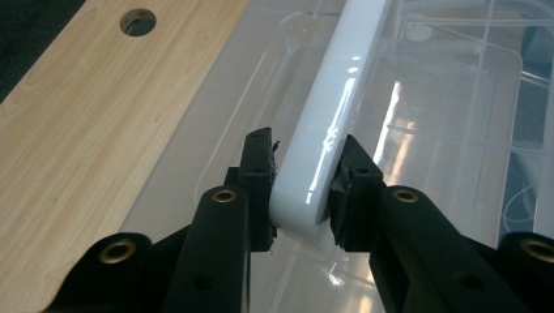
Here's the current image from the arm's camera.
Find the distance between the white handle at (327,123) and the camera.

9.3 cm

Determine the distance from the surface at (352,206) to the white handle at (327,123).

2.8 cm

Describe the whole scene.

A black gripper with two fingers is closed around a smooth, glossy white bar. Beneath it is a clear plastic container or lid, with a light wood-grain surface to the left. A dark floor shows in the top left corner.

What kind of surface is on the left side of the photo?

A light wood-grain tabletop

Does the surface at (58,148) appear deeper in the image than the surface at (376,232)?

yes

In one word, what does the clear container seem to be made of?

Plastic

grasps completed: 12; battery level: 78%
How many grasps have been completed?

12 grasps

